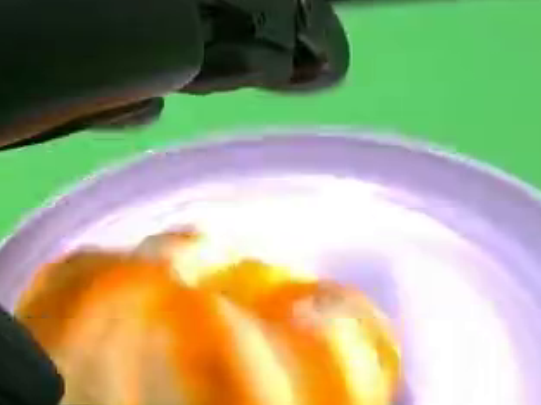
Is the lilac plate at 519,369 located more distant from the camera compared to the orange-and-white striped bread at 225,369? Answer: yep
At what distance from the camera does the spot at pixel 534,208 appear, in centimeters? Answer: 25.3 centimeters
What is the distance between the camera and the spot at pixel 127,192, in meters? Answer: 0.278 meters
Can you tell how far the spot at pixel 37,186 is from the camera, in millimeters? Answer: 323 millimeters
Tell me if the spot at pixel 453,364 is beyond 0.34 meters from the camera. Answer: nope
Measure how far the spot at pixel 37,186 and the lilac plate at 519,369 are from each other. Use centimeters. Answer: 22.7 centimeters
